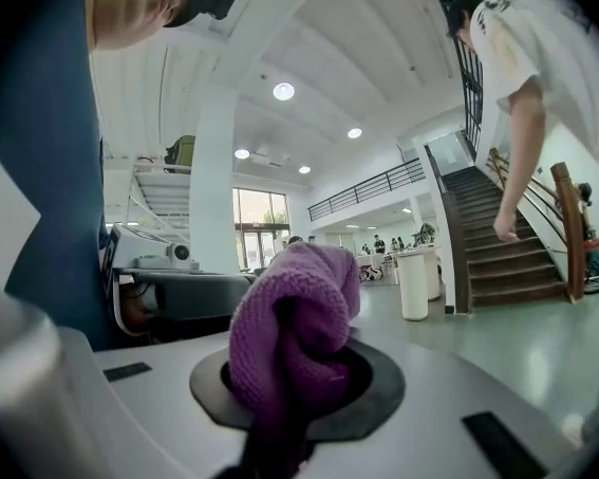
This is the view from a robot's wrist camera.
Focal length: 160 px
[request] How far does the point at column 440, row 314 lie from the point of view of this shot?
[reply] 1.3 m
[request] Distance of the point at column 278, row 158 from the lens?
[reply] 6.4 m
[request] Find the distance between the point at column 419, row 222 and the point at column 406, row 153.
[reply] 3.3 m
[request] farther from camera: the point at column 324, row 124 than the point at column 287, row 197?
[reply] no
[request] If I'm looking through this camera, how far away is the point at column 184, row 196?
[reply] 1.3 m
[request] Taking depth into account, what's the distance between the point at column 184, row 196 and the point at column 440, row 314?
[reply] 2.9 m
